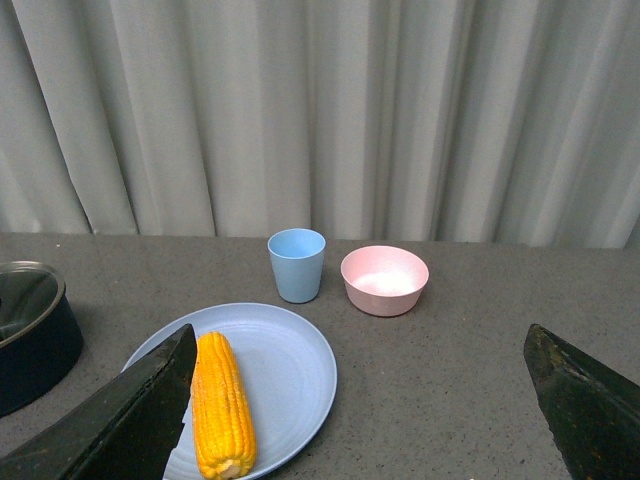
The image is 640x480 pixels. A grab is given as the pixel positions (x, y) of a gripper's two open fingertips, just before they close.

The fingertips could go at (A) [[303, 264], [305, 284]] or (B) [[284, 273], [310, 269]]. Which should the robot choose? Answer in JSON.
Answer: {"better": "A", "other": "too_narrow"}

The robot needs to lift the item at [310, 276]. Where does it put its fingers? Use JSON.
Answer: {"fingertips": [[264, 273], [330, 269]]}

